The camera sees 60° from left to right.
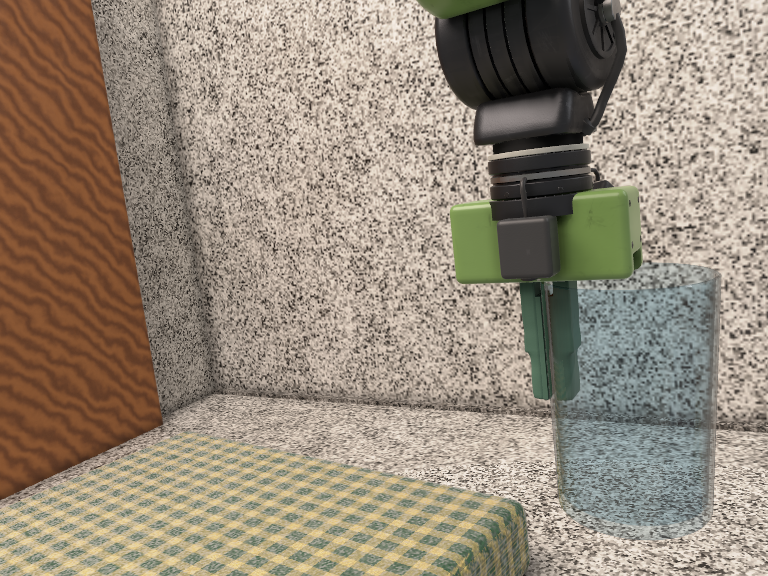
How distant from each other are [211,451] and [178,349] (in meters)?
0.69

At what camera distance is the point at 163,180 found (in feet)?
5.73

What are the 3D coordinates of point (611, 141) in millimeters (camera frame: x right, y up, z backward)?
(430, 277, -1253)

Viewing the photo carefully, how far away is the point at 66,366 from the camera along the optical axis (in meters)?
1.43

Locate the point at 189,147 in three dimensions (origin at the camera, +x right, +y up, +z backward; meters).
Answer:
(-0.520, 0.376, -1.773)

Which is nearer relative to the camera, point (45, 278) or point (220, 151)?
point (45, 278)

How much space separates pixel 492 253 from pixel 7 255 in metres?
1.22

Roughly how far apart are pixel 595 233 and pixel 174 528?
2.375 feet

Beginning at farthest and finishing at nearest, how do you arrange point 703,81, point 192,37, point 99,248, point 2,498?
point 192,37, point 99,248, point 2,498, point 703,81

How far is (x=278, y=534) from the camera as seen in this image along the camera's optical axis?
830 mm

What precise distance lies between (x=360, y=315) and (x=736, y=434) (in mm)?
828

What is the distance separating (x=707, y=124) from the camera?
1.17 metres

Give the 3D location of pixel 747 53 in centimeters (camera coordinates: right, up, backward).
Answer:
(61.5, 39.7, -112.2)

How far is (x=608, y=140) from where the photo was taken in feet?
4.12

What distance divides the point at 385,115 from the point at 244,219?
1.607 feet

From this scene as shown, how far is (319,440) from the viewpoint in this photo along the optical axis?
55.75 inches

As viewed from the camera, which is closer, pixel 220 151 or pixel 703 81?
pixel 703 81

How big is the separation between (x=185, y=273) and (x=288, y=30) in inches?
27.28

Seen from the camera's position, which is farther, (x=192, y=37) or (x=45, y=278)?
(x=192, y=37)

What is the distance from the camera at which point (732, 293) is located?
120.0 cm

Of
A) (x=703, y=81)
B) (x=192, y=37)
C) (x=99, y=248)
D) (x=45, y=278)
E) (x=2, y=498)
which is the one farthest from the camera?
(x=192, y=37)

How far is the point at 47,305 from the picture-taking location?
1391 mm

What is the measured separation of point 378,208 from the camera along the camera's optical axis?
152.5cm
